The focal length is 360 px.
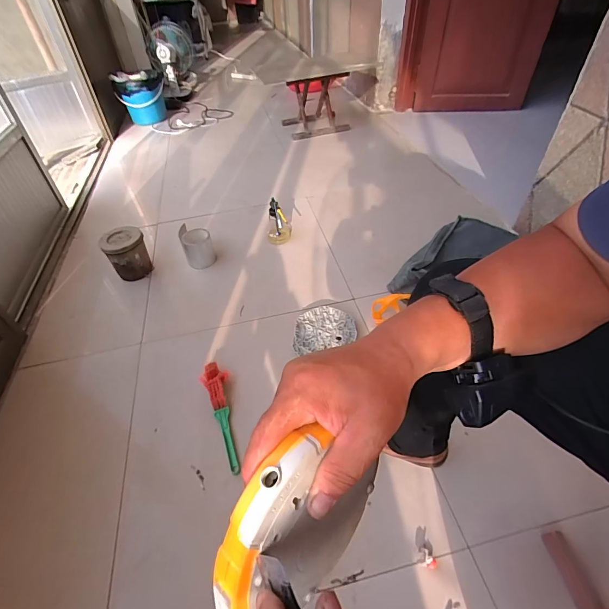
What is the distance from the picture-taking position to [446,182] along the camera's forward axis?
138.9 cm

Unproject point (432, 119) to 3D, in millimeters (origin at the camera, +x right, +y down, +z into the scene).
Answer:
(614, -893, 1677)

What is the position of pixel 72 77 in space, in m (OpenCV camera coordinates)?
(-1.197, -1.175, 1.748)

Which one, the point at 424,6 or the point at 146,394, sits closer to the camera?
the point at 146,394

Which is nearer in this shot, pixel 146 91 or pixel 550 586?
pixel 550 586

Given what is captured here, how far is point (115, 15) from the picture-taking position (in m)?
2.064

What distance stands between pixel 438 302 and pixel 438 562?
1.821 ft

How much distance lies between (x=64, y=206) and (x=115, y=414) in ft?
3.338

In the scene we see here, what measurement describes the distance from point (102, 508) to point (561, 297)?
0.835 meters

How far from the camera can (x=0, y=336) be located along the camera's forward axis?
87.4 cm

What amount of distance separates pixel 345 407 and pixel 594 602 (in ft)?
2.092

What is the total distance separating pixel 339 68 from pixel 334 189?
0.714 m

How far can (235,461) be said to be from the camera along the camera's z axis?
2.372 ft

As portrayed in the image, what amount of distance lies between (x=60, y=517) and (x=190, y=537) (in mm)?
276

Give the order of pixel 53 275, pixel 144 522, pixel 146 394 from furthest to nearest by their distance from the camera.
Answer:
1. pixel 53 275
2. pixel 146 394
3. pixel 144 522

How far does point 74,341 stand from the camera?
3.474 feet

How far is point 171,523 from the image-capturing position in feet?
2.221

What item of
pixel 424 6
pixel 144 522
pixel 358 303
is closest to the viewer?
pixel 144 522

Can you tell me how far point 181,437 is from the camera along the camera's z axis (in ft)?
2.528

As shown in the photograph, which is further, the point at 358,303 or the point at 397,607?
the point at 358,303

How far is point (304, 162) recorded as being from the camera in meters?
1.505

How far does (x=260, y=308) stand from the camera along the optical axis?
3.214ft

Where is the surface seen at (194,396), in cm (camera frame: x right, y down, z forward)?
(-25.6, 21.2, 83.5)
